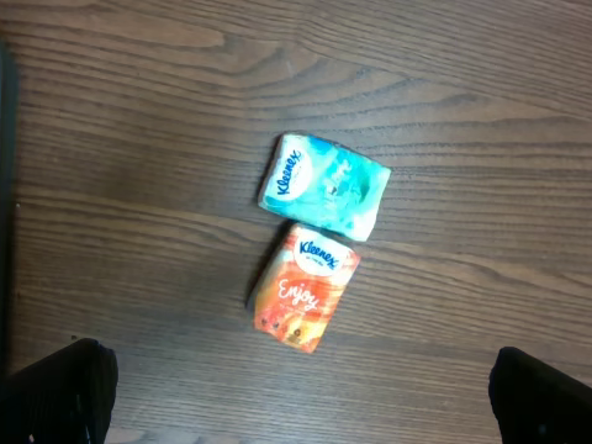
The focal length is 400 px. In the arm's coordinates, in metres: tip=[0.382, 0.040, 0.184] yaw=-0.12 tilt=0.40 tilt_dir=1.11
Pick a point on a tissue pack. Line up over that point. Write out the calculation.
Tissue pack: pixel (326, 183)
Going straight down, the gripper lands at: (259, 249)
Offset right in the picture: about 0.041 m
Offset up in the picture: about 0.046 m
Picture right, in the arm's axes = (cos(yaw), sin(yaw)) = (cos(-0.12), sin(-0.12)) = (0.993, -0.120)
Picture up, in the arm's axes = (-sin(yaw), cos(yaw)) = (0.120, 0.993)
Move = offset right * picture right + offset up * picture up = 0.041 * (0.993, -0.120) + 0.046 * (0.120, 0.993) = (0.046, 0.041) m
Goal = tip + move = (0.382, 0.040) + (0.046, 0.041) = (0.428, 0.081) m
Distance to move = sqrt(0.046^2 + 0.041^2) = 0.062 m
Lined up already (within 0.02 m)? 0.062 >= 0.02, so no
